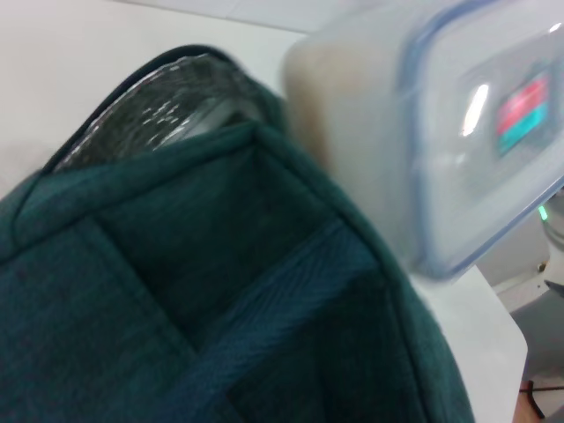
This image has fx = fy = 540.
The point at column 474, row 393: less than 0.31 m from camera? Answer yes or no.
no
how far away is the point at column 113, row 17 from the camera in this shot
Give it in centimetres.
around 47.8 cm
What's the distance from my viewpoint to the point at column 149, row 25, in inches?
around 20.3 in
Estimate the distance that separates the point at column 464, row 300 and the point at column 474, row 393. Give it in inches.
around 6.1 in
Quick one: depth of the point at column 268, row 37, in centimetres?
around 71.5 cm
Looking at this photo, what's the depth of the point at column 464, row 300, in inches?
around 28.8 in
